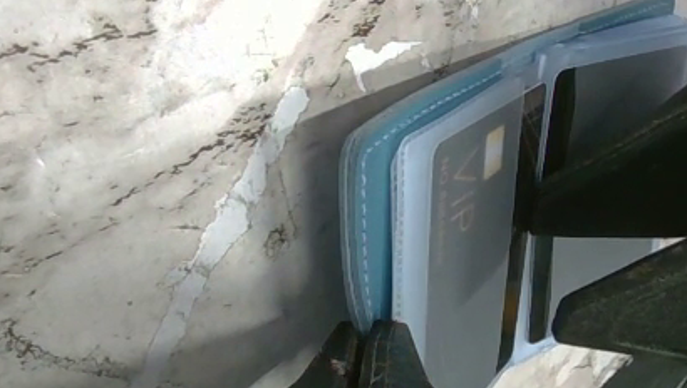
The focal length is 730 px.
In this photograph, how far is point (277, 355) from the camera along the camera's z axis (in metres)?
0.148

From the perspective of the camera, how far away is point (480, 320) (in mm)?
182

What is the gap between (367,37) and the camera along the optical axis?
0.140 meters

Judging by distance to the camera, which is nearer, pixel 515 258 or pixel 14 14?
pixel 14 14

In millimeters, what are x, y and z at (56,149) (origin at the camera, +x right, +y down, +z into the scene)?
(-39, -6, 104)

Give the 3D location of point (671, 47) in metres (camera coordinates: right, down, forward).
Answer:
(0.098, -0.044, 0.212)

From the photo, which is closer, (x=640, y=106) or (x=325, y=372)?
(x=325, y=372)

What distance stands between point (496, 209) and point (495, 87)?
32 millimetres

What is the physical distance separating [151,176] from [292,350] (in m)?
0.053

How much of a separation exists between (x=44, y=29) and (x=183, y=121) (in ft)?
0.082

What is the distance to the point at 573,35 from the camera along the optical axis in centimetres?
18.7

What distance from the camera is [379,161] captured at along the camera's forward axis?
0.133 metres

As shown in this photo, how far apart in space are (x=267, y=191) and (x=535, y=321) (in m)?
0.114

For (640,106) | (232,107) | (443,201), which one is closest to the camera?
(232,107)

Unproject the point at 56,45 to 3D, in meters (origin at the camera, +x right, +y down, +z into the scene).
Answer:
(-0.037, -0.019, 0.100)

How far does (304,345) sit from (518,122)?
7.2 cm

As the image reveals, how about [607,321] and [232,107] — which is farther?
[607,321]

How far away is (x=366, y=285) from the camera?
139 mm

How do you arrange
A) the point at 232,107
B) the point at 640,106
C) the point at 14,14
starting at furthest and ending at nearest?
the point at 640,106, the point at 232,107, the point at 14,14

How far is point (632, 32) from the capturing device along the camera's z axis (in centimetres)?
20.1

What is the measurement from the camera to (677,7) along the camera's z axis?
23.7cm

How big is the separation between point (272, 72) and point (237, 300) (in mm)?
42

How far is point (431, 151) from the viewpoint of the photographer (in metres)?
0.142
